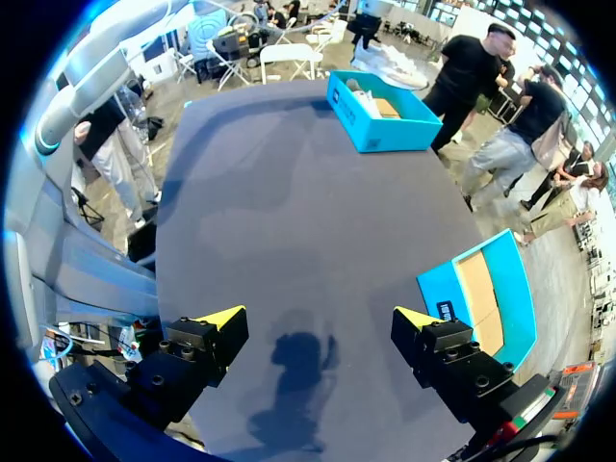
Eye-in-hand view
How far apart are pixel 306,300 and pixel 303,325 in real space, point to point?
The distance is about 2.2 inches.

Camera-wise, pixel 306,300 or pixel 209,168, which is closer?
That's pixel 306,300.

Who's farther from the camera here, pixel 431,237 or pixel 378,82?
Pixel 378,82 is more distant.

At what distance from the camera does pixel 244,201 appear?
Roughly 19.4 inches from the viewpoint.

